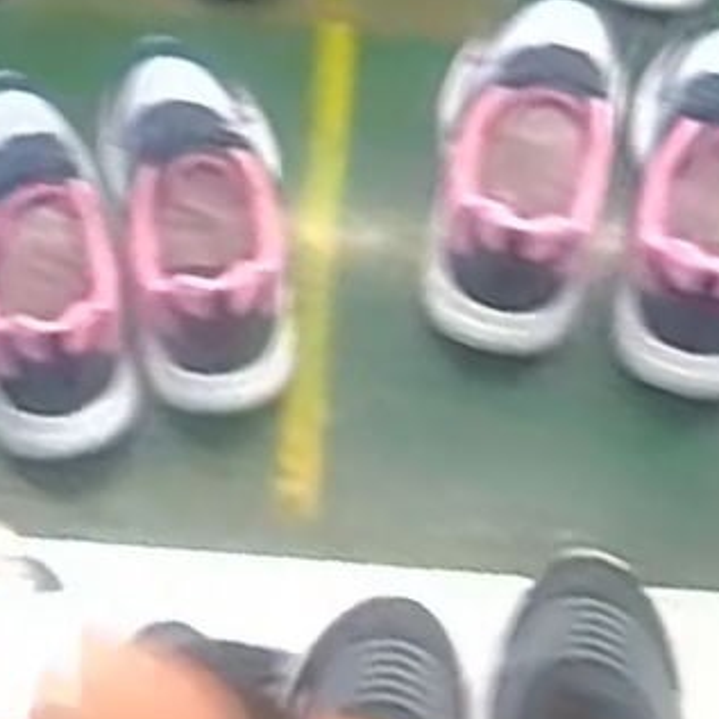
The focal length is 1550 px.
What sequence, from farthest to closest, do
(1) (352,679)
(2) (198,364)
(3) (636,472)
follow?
(3) (636,472) → (2) (198,364) → (1) (352,679)

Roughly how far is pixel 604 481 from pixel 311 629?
8.59 inches

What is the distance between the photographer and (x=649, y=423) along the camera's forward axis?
0.842 m

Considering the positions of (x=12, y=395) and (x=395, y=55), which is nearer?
(x=12, y=395)

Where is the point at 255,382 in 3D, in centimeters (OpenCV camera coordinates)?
(-5.4, 1.1, 79.8)

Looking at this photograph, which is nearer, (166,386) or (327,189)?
(166,386)

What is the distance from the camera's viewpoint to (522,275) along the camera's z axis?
79.6cm

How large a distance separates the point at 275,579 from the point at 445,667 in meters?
0.094

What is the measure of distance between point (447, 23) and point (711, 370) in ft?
0.936

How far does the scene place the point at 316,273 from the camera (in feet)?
2.849

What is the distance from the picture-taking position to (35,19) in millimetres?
942

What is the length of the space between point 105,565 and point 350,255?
252mm

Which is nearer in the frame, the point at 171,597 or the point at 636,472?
the point at 171,597

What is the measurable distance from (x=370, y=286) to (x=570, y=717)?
27.5 centimetres

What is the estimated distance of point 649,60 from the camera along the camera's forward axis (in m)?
0.914

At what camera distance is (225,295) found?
29.09 inches

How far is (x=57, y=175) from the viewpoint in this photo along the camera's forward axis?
763mm

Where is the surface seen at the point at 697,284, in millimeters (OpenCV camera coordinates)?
(161, -37, 757)

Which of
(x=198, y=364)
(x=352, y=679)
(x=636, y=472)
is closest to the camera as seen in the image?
(x=352, y=679)

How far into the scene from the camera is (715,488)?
841mm

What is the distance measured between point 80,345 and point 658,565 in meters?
0.333

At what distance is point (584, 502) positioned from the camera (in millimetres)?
847

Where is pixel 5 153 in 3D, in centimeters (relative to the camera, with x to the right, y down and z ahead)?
(-19.1, -11.1, 81.8)
